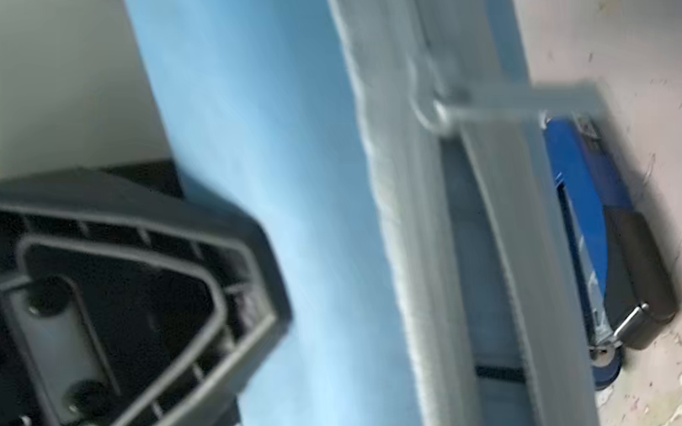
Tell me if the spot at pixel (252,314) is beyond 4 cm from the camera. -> Yes
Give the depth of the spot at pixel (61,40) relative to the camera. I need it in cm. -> 14.8
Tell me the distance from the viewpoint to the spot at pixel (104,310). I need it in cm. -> 12.8
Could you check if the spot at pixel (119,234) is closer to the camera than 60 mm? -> No
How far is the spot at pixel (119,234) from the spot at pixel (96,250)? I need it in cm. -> 0.5
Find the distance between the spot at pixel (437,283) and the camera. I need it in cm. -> 6.8
